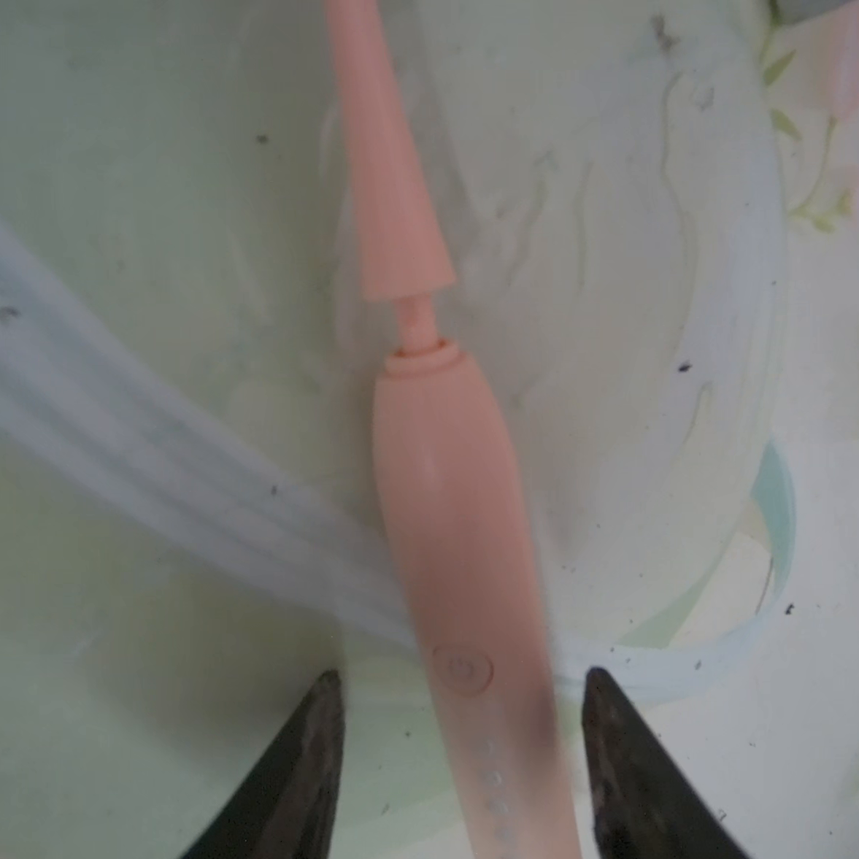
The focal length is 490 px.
Input: Where do I need to move, side to side and up and down, to be pointing at the pink electric toothbrush near x=471, y=552?
A. 0 mm to the right and 36 mm up
B. 0 mm to the right and 36 mm down
Output: A
